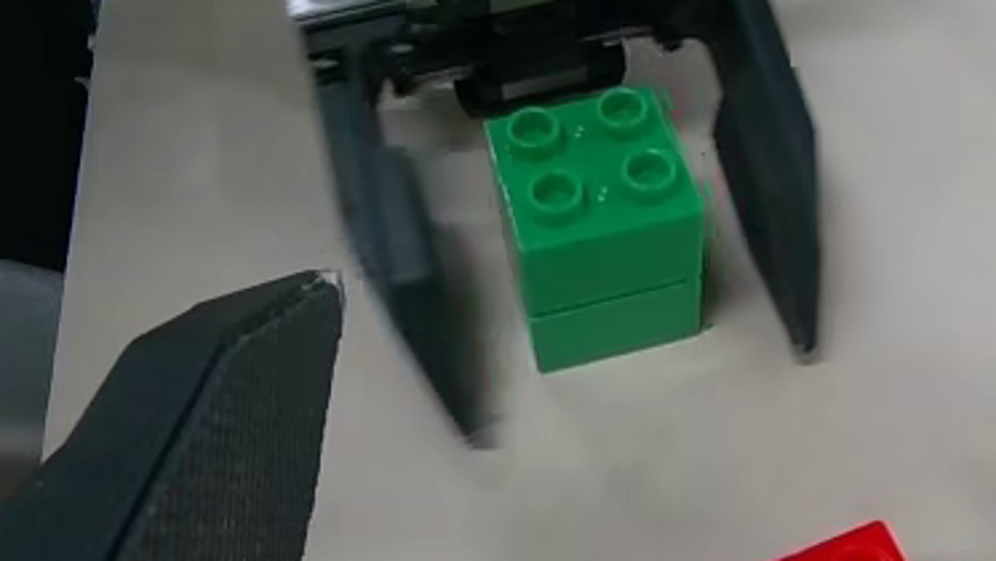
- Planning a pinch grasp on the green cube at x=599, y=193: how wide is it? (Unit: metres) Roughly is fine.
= 0.03
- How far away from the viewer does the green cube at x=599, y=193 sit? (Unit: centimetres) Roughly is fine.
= 17
